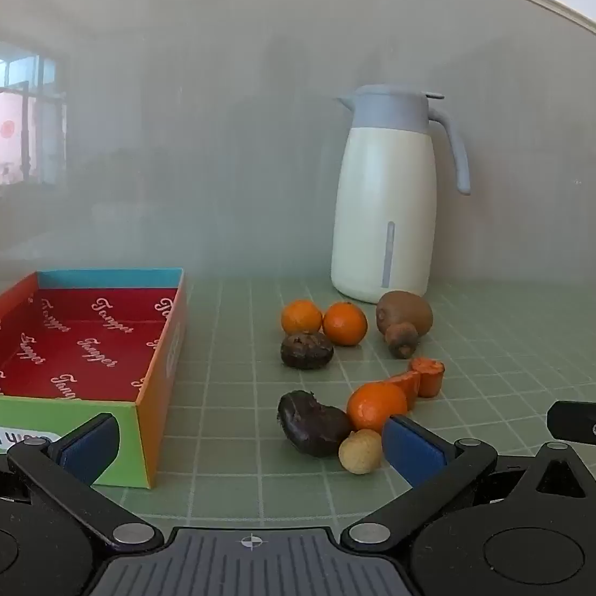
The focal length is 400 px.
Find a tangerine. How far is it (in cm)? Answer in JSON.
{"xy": [346, 324], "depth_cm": 36.0}
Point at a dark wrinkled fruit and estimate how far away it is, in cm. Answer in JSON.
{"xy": [316, 428], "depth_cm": 22.1}
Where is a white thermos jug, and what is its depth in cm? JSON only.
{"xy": [388, 181], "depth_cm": 42.1}
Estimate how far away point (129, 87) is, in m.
0.49
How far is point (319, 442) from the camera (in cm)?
21.8
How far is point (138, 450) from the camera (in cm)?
18.9
